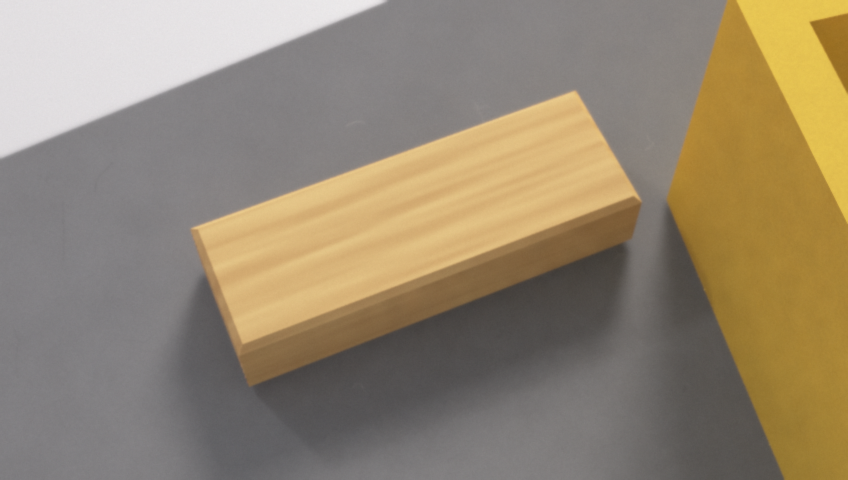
From the viewpoint of this photo, the block at (414, 235) is 0.28 m away.
Point (711, 0) is at a depth of 0.33 m.
From the camera's viewpoint, the closer of point (566, 143) and point (37, 96) is point (566, 143).
The direct distance between the block at (414, 235) and point (708, 311) works out to 0.07 m.
Of the two, point (708, 311) and point (795, 29), the farther is point (708, 311).
The distance separating point (385, 326) and point (795, 29) is roughly 0.11 m.
Point (385, 326) is at a depth of 0.28 m.
